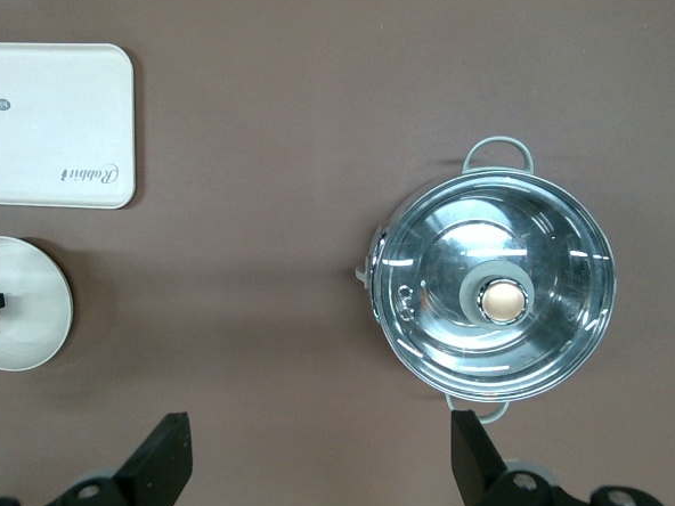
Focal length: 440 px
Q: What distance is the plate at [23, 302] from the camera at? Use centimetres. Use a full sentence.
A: The estimated depth of the plate at [23, 302] from the camera is 66.3 centimetres.
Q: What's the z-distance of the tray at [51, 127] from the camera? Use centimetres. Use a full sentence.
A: The tray at [51, 127] is at a depth of 62.8 centimetres.
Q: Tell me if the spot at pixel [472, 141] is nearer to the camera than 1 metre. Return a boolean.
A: true
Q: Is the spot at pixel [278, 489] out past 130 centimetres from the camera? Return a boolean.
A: false
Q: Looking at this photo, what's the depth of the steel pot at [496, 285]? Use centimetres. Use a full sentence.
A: The range from the camera to the steel pot at [496, 285] is 39.8 centimetres.
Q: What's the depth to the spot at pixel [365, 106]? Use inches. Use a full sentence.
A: In this image, the depth of the spot at pixel [365, 106] is roughly 22.5 inches.
